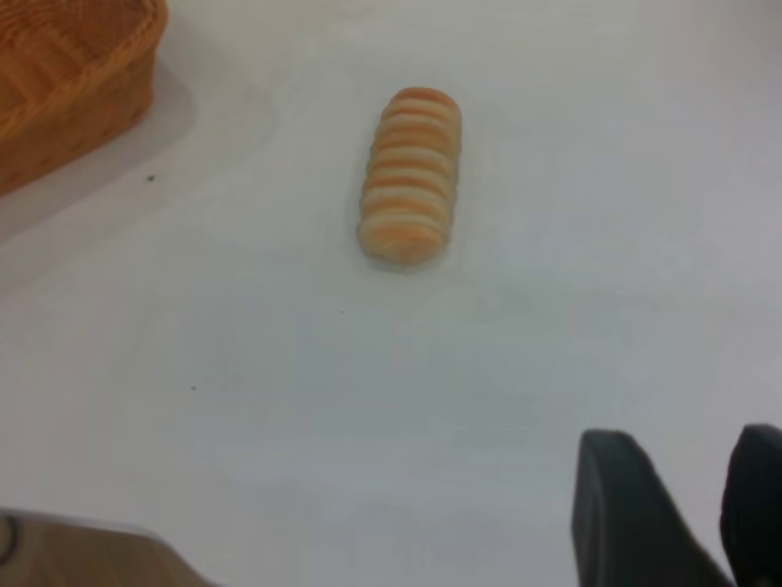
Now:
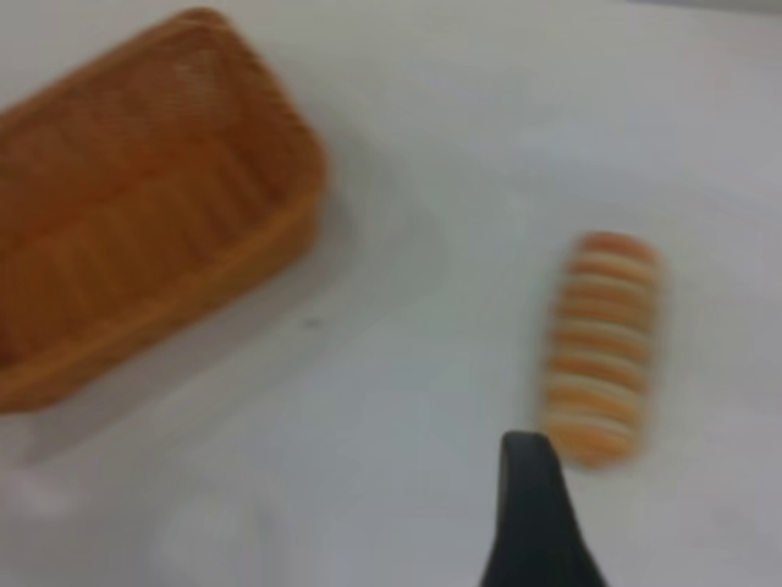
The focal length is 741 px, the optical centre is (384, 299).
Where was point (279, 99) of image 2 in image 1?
out of view
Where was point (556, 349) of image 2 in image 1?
[374, 174]
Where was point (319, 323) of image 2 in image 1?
[162, 176]
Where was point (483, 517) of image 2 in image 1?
[323, 316]
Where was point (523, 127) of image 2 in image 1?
[339, 23]
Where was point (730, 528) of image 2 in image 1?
[522, 303]
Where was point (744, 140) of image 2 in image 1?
[517, 32]
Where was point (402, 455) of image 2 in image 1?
[248, 275]
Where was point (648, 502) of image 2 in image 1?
[458, 291]
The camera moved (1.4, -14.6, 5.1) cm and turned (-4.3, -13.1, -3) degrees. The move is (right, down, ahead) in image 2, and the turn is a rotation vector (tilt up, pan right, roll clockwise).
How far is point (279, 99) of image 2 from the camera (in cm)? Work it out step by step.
In image 1: out of view, so can't triangulate
Depth ≈ 46.2 cm
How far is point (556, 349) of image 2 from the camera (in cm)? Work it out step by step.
In image 1: (374, 174)
Lens distortion: small
With the camera's turn undone = (374, 174) rotated by (4.3, 13.1, 3) degrees = (556, 116)
Disparity in y = 116 - 349 = -233 px
Pixels from centre = 116 - 299 = -183 px
Depth = (focal length × move down - pixels from centre × move ahead) / disparity = (741 × (-14.6) - (-183) × 5.1) / (-233) = (-10818.6 - (-933.3)) / (-233) = -9885.3 / (-233) = 42.4 cm
